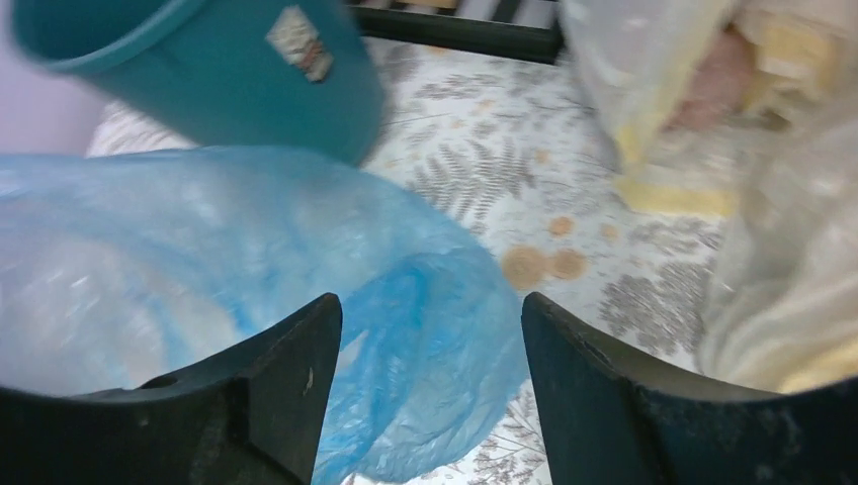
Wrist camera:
How far left or right should I steer the arm to line up with the trash bag at pixel <778, 346>? In centimeters, please. Answer: 21.4 cm right
Suppose you drive the end effector forward by 50 cm. Would you still come up short of the teal bin at pixel <248, 71>? Answer: no
how far ahead along the gripper direction is the trash bag at pixel <778, 346>
In centimeters, please. Answer: 4.3 cm
Must the end effector translate rightward to align with the teal bin at pixel <248, 71>? Answer: no
